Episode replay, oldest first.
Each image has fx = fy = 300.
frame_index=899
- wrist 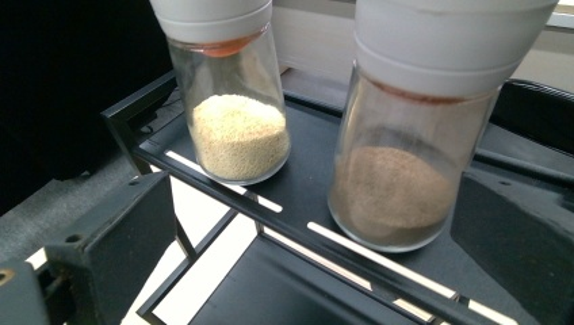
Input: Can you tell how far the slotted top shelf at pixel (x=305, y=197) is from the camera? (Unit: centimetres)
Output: 20.1cm
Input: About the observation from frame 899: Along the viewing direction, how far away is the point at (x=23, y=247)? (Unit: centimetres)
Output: 121.1cm
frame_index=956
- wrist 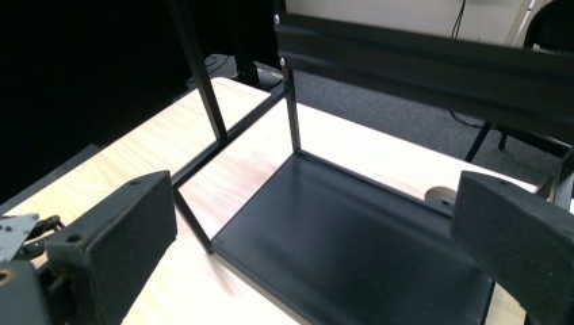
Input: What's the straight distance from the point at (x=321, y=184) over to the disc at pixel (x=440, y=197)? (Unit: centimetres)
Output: 15.7cm
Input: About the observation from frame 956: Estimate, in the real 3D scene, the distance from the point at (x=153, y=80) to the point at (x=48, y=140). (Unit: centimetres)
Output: 49.4cm
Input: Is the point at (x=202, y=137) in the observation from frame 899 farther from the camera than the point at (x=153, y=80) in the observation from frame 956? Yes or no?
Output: no
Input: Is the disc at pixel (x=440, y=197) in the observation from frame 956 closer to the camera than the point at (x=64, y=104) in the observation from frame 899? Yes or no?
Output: yes
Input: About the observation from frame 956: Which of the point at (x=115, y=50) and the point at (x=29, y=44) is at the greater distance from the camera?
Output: the point at (x=115, y=50)
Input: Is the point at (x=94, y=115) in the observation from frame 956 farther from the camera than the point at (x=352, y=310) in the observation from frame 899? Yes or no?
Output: yes
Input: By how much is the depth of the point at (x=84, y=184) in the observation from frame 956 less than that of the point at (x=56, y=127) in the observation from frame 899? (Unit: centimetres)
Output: 69.8cm
